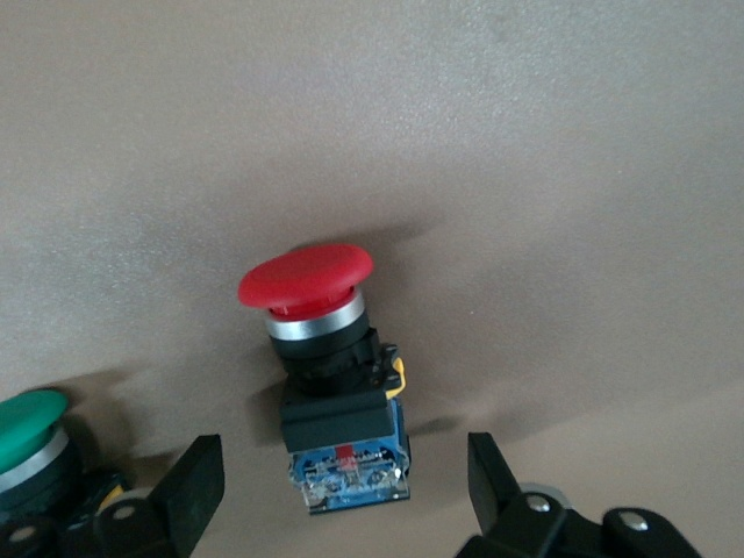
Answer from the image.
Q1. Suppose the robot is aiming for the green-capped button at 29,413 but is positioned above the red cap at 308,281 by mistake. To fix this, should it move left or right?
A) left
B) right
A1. A

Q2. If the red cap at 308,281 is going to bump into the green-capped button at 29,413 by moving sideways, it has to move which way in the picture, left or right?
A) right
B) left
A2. B

